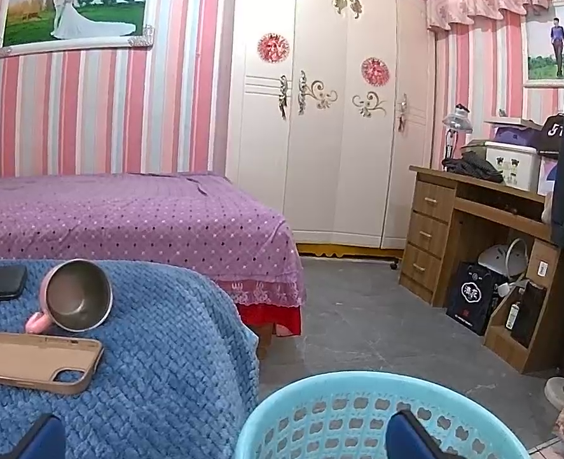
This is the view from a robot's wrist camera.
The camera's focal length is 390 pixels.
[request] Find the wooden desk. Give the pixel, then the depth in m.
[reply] (477, 238), 2.01 meters
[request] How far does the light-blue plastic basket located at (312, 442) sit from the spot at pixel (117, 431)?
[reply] 0.20 meters.
